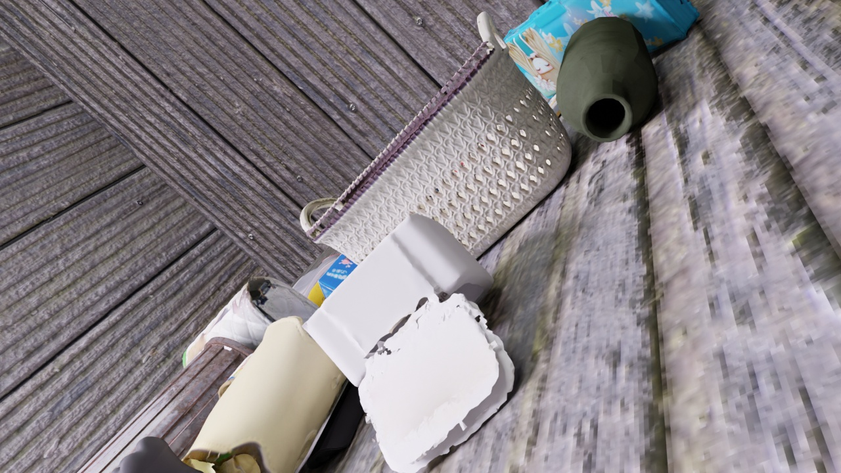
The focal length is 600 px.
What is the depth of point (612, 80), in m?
0.427
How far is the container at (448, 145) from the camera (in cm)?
55.9
